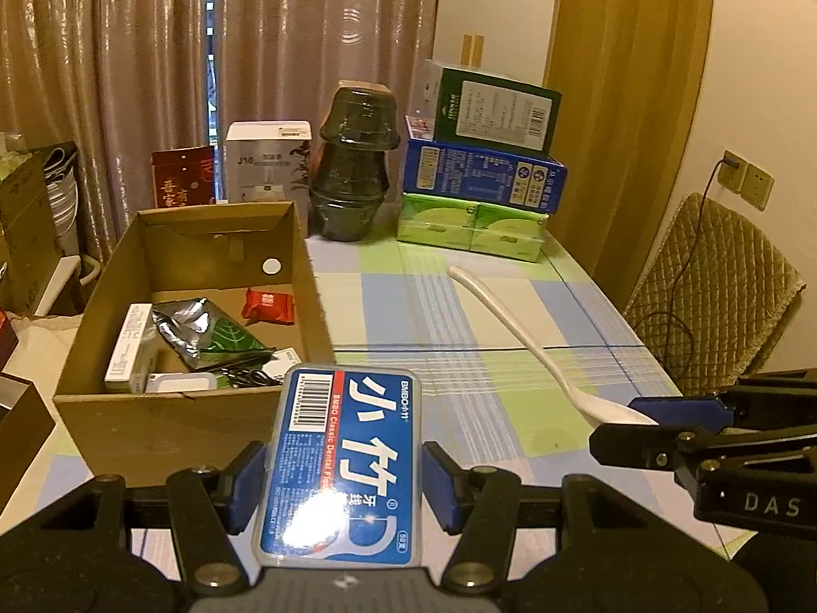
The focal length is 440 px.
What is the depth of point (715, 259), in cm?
73.2
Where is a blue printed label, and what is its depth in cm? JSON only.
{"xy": [339, 498], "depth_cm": 13.0}
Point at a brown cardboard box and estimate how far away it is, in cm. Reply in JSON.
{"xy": [190, 252], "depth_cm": 55.3}
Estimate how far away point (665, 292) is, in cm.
90.3
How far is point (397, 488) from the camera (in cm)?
13.2
